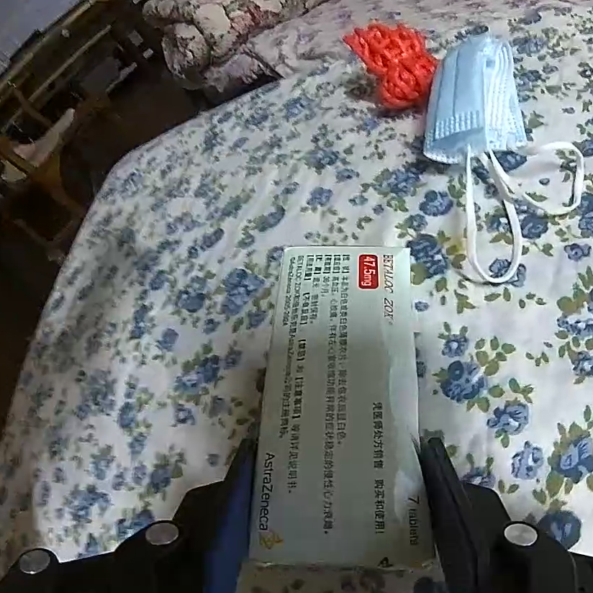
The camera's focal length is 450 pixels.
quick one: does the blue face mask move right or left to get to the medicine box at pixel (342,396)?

left

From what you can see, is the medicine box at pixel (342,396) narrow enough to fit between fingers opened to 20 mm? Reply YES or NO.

NO.

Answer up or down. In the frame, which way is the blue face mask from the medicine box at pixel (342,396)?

up

